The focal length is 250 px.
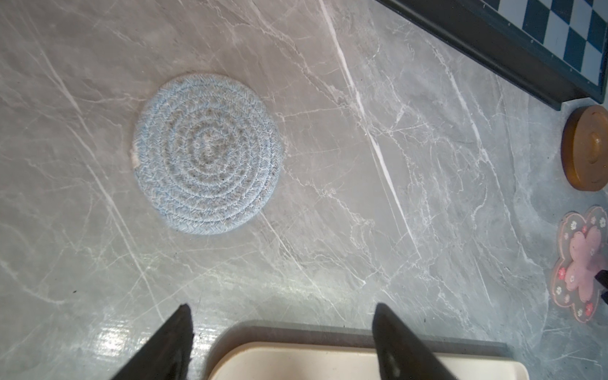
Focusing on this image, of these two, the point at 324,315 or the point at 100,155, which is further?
the point at 324,315

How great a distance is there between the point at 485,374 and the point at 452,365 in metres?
0.060

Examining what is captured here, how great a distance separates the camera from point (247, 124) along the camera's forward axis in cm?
18.1

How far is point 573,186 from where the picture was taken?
36.6 cm

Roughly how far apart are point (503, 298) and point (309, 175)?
29.2cm

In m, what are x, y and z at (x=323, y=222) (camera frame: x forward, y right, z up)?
(0.219, 0.016, -0.026)

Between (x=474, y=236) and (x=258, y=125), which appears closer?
(x=258, y=125)

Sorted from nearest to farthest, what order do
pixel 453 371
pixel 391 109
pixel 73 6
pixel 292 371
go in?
1. pixel 73 6
2. pixel 292 371
3. pixel 391 109
4. pixel 453 371

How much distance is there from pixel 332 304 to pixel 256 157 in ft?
0.462

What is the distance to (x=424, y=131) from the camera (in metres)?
0.258

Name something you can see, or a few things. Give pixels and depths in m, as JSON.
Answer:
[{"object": "blue-grey coaster", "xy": [207, 153], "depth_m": 0.172}, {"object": "tray", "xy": [321, 366], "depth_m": 0.224}]

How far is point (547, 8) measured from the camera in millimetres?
262

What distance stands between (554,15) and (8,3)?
45.6 centimetres

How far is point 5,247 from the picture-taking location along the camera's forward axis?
13.4 cm

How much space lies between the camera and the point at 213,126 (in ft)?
0.564

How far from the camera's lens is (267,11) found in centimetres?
18.7

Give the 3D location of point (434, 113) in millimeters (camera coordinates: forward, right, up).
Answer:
(262, 132, 75)

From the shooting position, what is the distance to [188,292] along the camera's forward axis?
0.178 m
